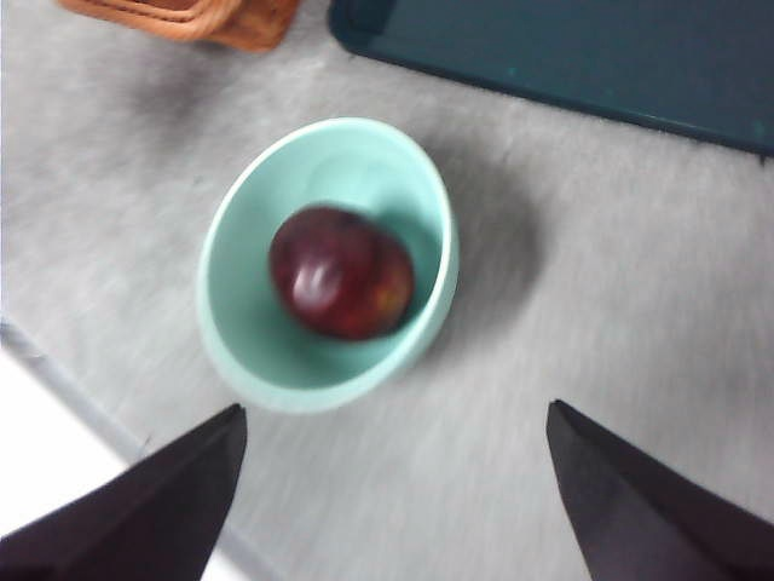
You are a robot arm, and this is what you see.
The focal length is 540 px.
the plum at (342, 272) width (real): 6 centimetres
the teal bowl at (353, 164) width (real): 12 centimetres
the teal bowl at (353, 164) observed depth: 26 centimetres
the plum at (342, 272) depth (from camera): 22 centimetres
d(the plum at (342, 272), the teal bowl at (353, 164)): 7 centimetres
